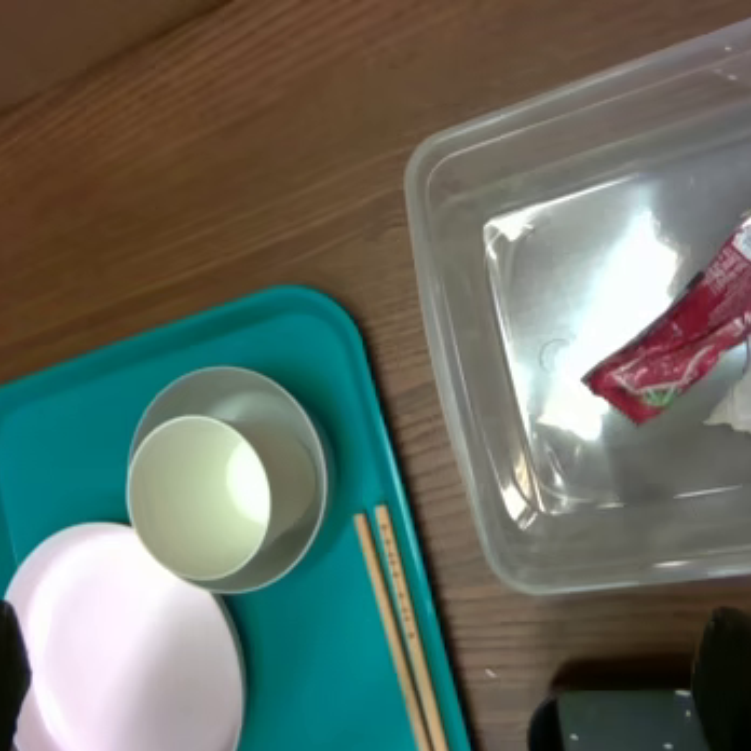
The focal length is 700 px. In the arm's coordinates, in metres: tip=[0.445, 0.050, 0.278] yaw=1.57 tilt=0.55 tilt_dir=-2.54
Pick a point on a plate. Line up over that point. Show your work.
Plate: at (139, 691)
Where the gripper would land: (537, 462)
Gap right in the picture: about -0.239 m
Gap up in the picture: about -0.152 m
Picture right, in the arm's axes = (cos(yaw), sin(yaw)) = (cos(1.57), sin(1.57)) = (0.001, 1.000)
Picture up, in the arm's axes = (-sin(yaw), cos(yaw)) = (-1.000, 0.001)
Move = gap right * picture right + gap up * picture up = -0.239 * (0.001, 1.000) + (-0.152) * (-1.000, 0.001) = (0.152, -0.239) m
Goal = tip + move = (0.445, 0.050) + (0.152, -0.239) = (0.597, -0.189) m
Distance to move = sqrt(0.152^2 + (-0.239)^2) = 0.283 m
Already lined up (within 0.02 m)? 0.283 >= 0.02, so no
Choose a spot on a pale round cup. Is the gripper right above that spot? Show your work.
Pale round cup: at (221, 475)
Where the gripper would land: (537, 462)
Gap right in the picture: about -0.136 m
Gap up in the picture: about -0.004 m
Picture right, in the arm's axes = (cos(yaw), sin(yaw)) = (cos(1.57), sin(1.57)) = (0.001, 1.000)
Picture up, in the arm's axes = (-sin(yaw), cos(yaw)) = (-1.000, 0.001)
Move = gap right * picture right + gap up * picture up = -0.136 * (0.001, 1.000) + (-0.004) * (-1.000, 0.001) = (0.004, -0.136) m
Goal = tip + move = (0.445, 0.050) + (0.004, -0.136) = (0.449, -0.086) m
Distance to move = sqrt(0.004^2 + (-0.136)^2) = 0.136 m
Lined up (within 0.02 m)? 0.136 >= 0.02, so no
